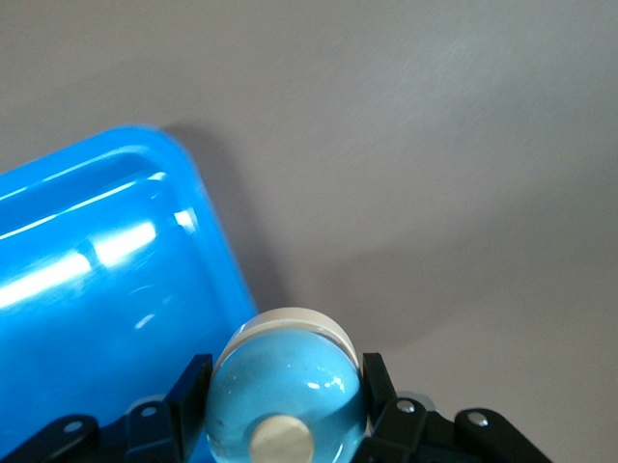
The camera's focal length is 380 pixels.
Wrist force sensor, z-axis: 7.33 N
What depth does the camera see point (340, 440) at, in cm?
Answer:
12.1 cm.
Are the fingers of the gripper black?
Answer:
Yes, they are black.
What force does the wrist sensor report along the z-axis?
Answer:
The wrist sensor reports a force of 7.33 N along the z-axis.
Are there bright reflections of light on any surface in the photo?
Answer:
Bright reflections are visible on the glossy blue surfaces.
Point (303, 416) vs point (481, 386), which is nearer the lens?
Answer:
Point (303, 416).
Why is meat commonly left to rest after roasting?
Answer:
Resting allows the juices to redistribute so that the meat remains moist when it is carved.
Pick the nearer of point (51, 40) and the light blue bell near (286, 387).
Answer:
The light blue bell near (286, 387).
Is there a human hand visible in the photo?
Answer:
No, there is no human hand visible in the photo.
